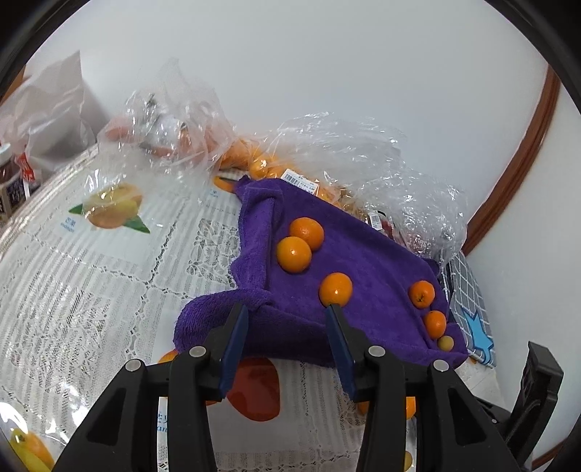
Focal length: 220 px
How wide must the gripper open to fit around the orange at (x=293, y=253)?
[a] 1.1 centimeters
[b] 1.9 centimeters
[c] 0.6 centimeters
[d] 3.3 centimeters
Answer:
[d] 3.3 centimeters
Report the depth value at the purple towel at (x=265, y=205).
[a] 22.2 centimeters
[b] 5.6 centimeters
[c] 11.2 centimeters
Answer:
[a] 22.2 centimeters
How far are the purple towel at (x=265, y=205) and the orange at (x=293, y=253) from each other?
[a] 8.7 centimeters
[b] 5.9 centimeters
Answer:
[b] 5.9 centimeters
